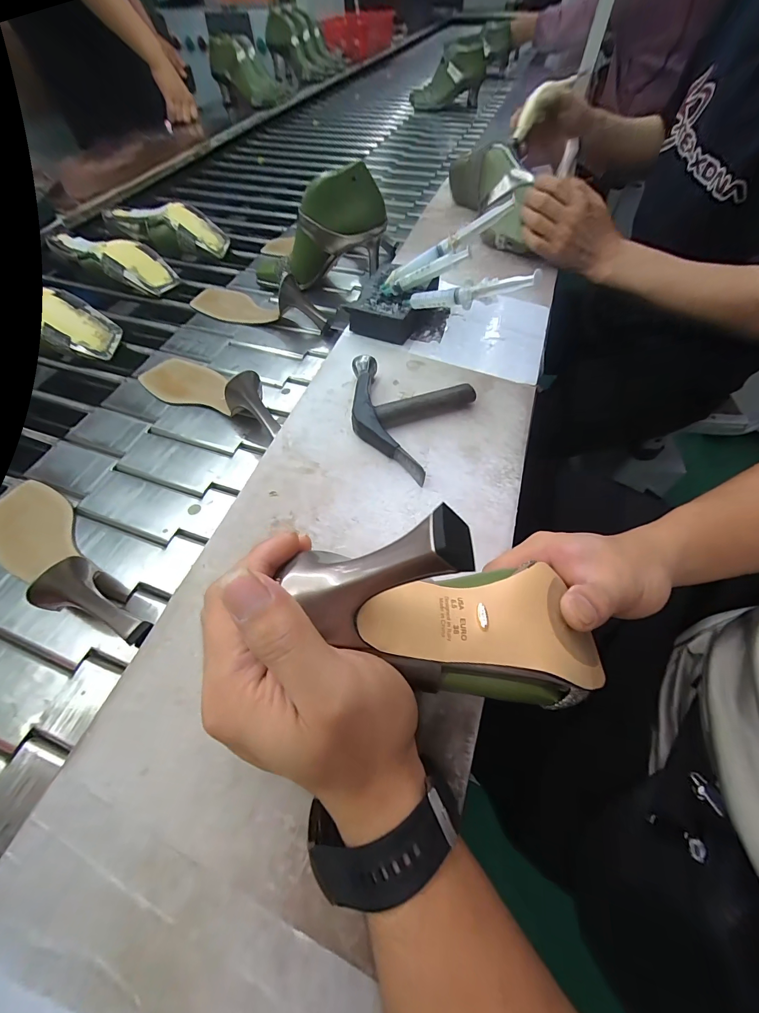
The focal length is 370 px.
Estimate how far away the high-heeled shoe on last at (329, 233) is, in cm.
59.1
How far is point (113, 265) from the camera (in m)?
0.621
